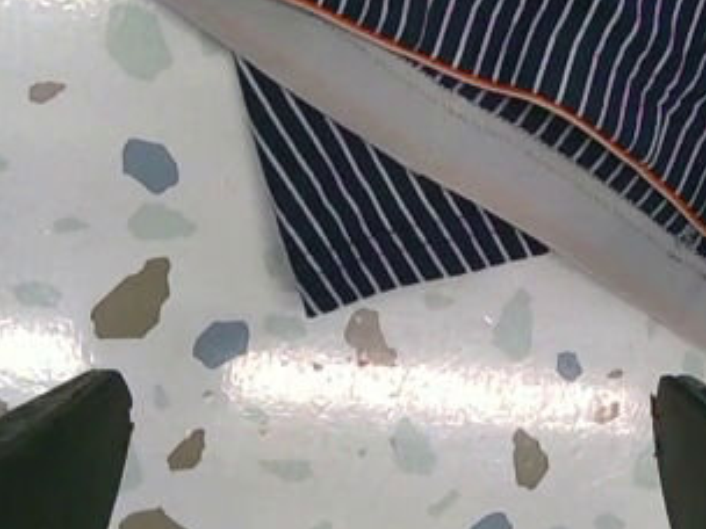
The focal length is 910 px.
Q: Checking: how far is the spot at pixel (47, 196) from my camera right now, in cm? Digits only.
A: 24
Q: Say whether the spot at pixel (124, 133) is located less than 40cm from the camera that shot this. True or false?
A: True
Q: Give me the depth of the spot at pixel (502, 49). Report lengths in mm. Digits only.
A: 243
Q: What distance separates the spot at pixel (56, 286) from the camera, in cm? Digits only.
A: 24
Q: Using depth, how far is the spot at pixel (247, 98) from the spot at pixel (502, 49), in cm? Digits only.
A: 7
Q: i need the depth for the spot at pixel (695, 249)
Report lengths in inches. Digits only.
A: 11
